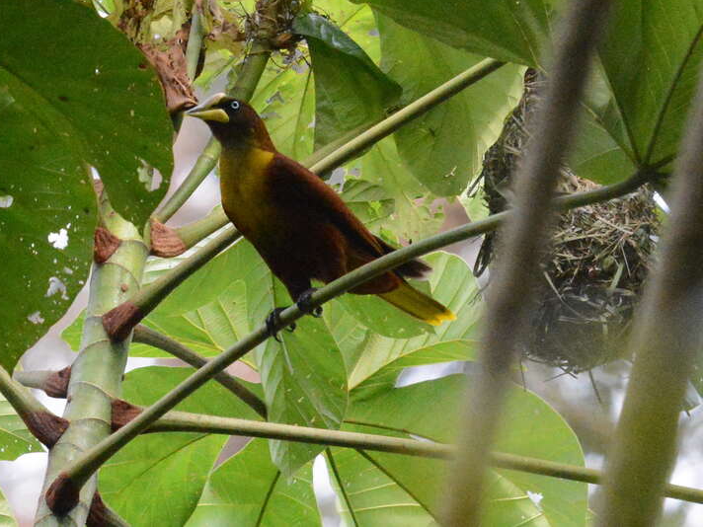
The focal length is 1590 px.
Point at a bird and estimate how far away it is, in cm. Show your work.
Pixel: (299, 218)
Endpoints: (187, 111), (437, 325)
Span in the image = √((437 - 187)² + (325 - 111)²) = 329 px
Actual span ≈ 42.0 cm
Distance from the camera = focal length · actual span / span in the image = 1590 · 42.0 / 329 = 203.0 cm
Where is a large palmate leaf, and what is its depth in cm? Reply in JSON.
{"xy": [8, 150], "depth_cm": 161.6}
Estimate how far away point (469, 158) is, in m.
1.983
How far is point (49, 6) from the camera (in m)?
1.588
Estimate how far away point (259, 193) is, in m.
2.016
